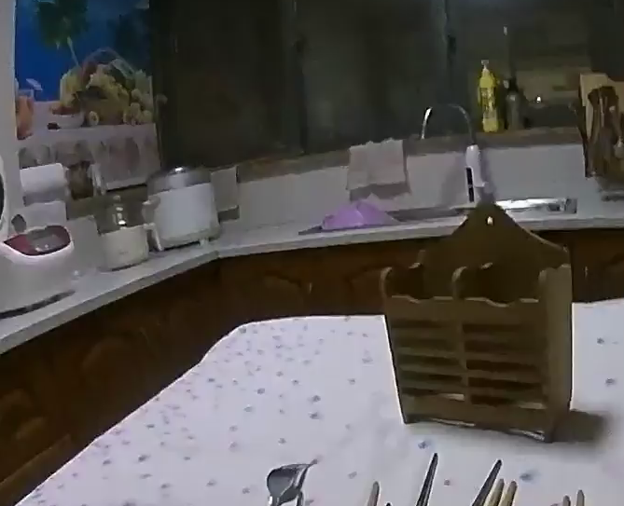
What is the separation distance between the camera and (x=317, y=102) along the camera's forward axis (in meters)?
2.398

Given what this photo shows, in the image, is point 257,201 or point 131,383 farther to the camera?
point 257,201

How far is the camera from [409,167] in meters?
2.071

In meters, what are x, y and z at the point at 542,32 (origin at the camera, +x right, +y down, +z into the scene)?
(0.804, -0.874, 1.955)

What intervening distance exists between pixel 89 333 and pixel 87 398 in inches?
5.89

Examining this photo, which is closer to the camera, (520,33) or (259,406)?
(259,406)

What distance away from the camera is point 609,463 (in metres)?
0.364

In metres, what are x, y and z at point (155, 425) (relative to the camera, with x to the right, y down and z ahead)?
(-0.213, 0.210, 0.710)

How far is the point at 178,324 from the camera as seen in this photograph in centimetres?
160.6

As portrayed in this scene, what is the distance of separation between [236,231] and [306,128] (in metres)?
0.522

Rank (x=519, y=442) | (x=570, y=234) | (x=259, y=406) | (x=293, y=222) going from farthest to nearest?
1. (x=293, y=222)
2. (x=570, y=234)
3. (x=259, y=406)
4. (x=519, y=442)

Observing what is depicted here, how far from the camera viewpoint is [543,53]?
6.427 ft

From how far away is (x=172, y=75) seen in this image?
2.703 meters

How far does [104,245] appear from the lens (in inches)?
73.14

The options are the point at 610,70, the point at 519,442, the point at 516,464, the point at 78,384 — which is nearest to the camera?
the point at 516,464

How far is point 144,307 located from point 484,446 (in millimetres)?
1205

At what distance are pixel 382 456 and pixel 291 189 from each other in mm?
1929

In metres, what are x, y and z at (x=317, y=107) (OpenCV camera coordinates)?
(0.000, -0.614, 2.400)

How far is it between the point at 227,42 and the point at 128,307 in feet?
5.174

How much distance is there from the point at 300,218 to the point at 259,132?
1.584 ft

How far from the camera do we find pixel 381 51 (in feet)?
7.392

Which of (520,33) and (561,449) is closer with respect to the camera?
(561,449)

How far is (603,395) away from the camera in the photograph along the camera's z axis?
1.594 ft
